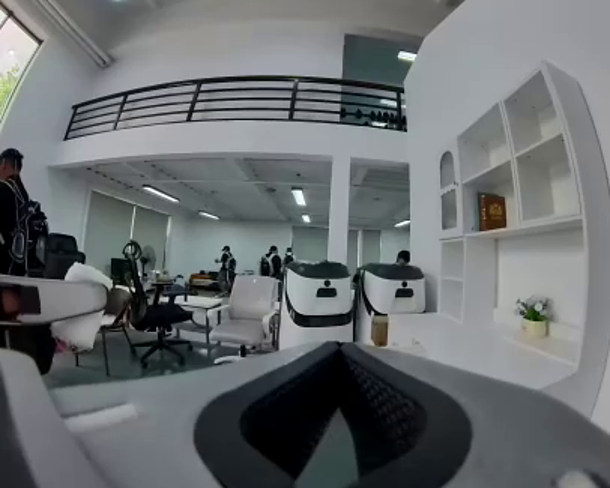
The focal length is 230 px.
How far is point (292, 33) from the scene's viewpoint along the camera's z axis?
299.2 centimetres

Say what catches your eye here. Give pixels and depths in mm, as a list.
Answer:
- desk [469, 349]: 732 mm

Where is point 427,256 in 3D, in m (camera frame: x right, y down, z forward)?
(1.186, 0.130, 2.013)

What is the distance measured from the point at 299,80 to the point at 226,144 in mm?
1425

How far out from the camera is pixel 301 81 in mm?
2852

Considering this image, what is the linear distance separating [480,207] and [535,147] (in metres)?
0.50

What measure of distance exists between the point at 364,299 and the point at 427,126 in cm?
187.0

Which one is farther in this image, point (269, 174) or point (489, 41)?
point (269, 174)

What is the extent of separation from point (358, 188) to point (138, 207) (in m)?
6.15

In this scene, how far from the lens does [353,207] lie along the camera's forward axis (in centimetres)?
532.4

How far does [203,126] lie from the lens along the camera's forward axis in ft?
8.97

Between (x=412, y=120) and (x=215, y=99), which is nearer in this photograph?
(x=412, y=120)

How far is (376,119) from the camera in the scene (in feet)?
9.22

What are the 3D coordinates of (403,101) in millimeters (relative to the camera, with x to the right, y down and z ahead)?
(1392, -2118, 2777)

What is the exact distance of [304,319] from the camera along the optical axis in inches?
67.40

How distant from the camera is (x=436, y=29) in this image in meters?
1.53

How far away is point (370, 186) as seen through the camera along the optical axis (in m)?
4.03

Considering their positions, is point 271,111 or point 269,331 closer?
point 269,331
